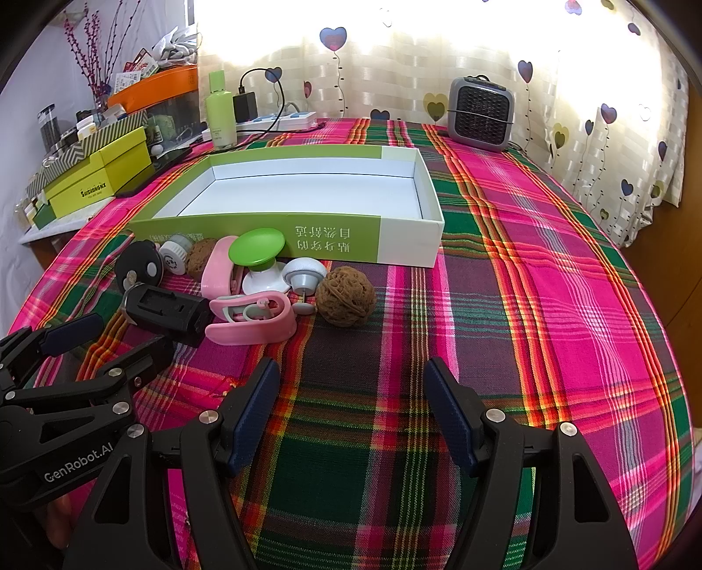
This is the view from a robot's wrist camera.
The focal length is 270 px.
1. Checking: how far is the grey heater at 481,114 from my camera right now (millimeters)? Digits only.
345
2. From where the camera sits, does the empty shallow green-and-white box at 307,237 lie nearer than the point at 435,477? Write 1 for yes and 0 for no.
0
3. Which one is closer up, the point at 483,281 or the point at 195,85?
point at 483,281
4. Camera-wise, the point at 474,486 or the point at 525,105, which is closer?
point at 474,486
